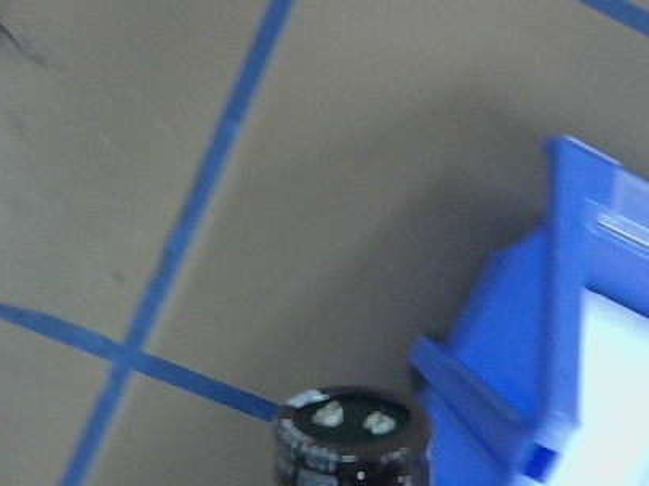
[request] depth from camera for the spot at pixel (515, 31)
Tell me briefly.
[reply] 14.0 inches or so.
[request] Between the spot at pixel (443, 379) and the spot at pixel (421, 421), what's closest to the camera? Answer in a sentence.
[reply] It's the spot at pixel (421, 421).
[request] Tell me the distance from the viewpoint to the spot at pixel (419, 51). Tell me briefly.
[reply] Looks like 13.8 inches.
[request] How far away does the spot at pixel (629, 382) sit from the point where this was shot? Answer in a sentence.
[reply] It's about 14.8 inches away.
